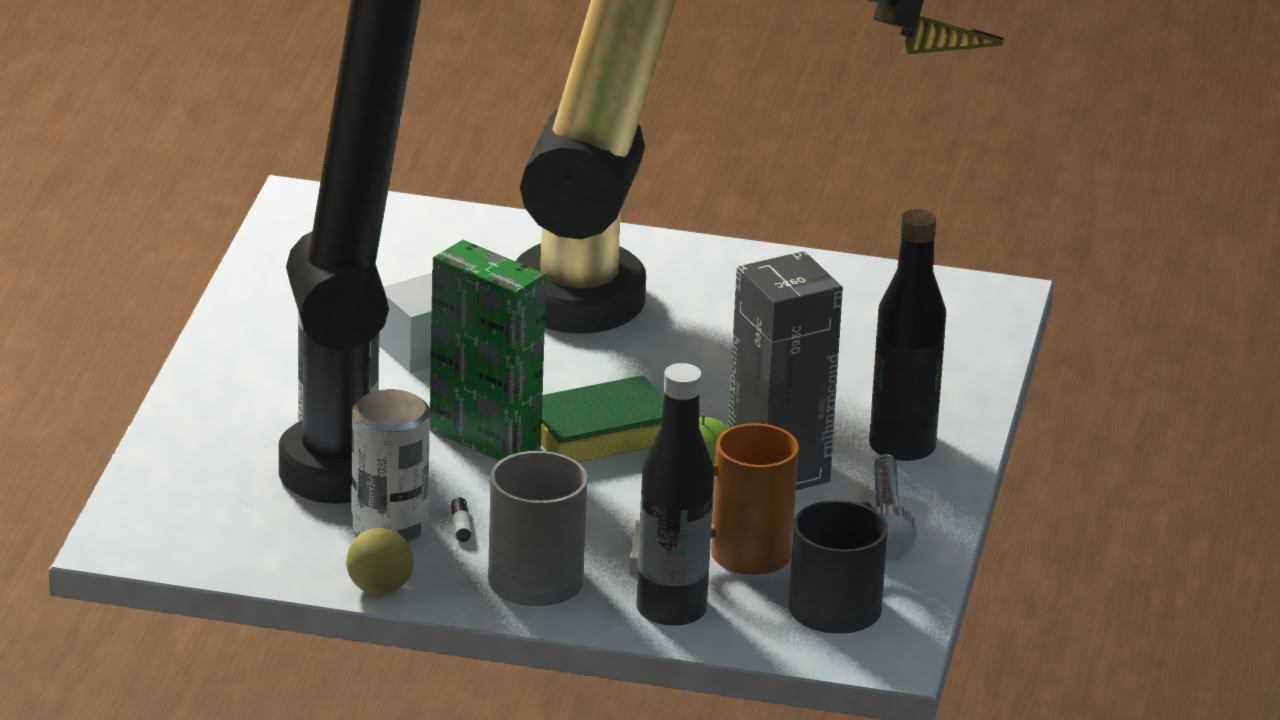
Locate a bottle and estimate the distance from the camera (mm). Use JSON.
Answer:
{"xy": [909, 348], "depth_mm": 4646}

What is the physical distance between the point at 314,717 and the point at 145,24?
5.087ft

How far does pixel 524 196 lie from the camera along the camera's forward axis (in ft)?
15.811

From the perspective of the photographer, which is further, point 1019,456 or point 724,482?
point 1019,456

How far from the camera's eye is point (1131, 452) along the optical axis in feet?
19.568

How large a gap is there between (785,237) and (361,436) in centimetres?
190.1

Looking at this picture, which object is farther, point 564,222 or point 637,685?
point 637,685

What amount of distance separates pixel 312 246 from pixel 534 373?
0.251 metres

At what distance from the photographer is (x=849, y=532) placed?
14.777 ft

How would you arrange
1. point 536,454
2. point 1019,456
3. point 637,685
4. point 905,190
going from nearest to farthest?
point 536,454
point 637,685
point 1019,456
point 905,190

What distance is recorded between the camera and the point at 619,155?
481.4cm

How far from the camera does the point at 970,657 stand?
5602 mm

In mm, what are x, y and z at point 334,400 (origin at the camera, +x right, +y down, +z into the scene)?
(-263, 35, 4577)

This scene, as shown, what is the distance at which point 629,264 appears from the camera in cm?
491.6

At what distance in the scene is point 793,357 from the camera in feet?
15.027

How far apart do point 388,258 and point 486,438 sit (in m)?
0.357

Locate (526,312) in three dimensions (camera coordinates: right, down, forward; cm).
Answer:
(-9.8, -4.1, 460.5)

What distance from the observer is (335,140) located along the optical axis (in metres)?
4.463
